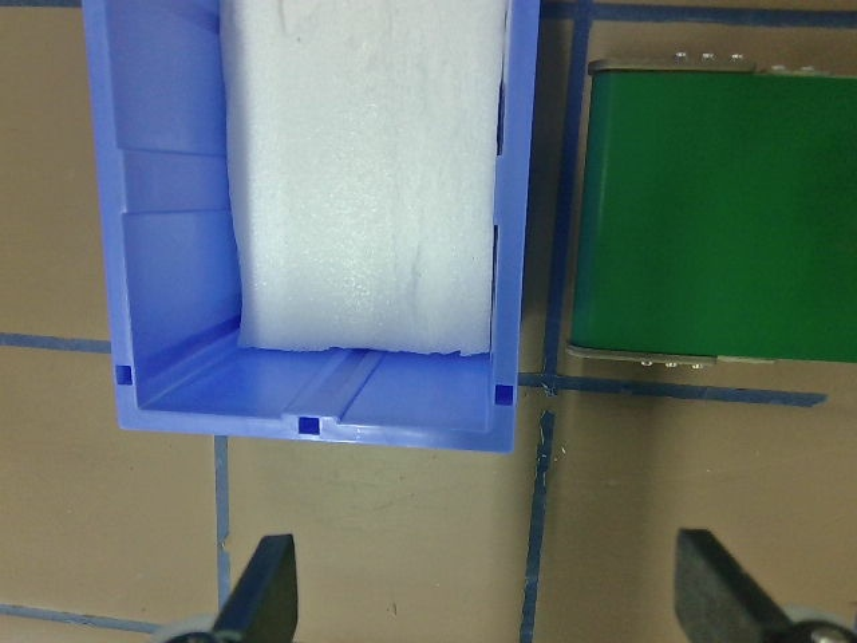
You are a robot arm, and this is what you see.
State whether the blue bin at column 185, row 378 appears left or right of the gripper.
left
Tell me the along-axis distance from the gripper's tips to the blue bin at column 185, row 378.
20cm
